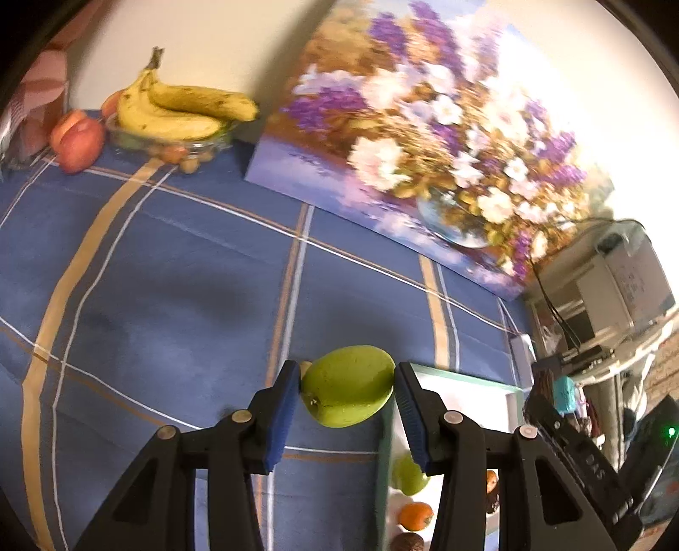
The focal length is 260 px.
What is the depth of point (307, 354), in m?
0.242
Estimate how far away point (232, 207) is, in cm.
27.4
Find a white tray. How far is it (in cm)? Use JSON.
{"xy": [488, 384], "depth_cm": 32.4}
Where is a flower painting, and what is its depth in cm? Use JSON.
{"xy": [425, 140], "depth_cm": 27.7}
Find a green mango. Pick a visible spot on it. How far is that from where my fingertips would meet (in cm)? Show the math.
Where the fingertips would meet: pixel (343, 365), depth: about 13.1 cm
Green mango: pixel (348, 386), depth: about 11.1 cm
Forward = object depth - fingertip depth = 11.1 - 13.1 = -2.0 cm
Right of the fingertips: about 0.2 cm
Down from the fingertips: about 0.4 cm
Straight-line distance = sqrt(forward^2 + right^2 + down^2) = sqrt((-2.0)^2 + 0.2^2 + 0.4^2) = 2.0 cm
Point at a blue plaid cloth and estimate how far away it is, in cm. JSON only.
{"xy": [170, 276], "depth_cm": 20.4}
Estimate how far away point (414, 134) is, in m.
0.271
